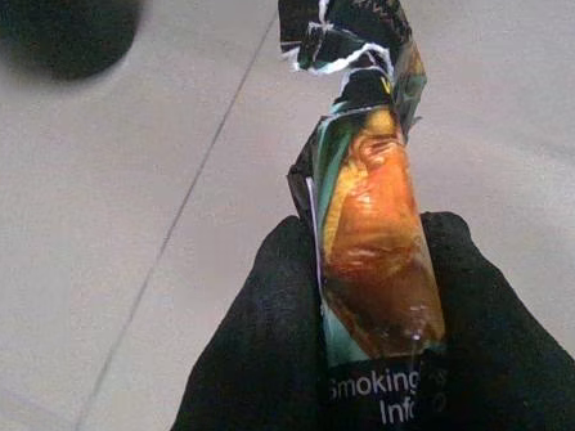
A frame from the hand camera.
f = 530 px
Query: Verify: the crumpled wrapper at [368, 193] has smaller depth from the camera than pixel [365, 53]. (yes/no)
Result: Yes.
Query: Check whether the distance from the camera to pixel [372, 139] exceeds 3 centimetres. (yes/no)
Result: Yes.
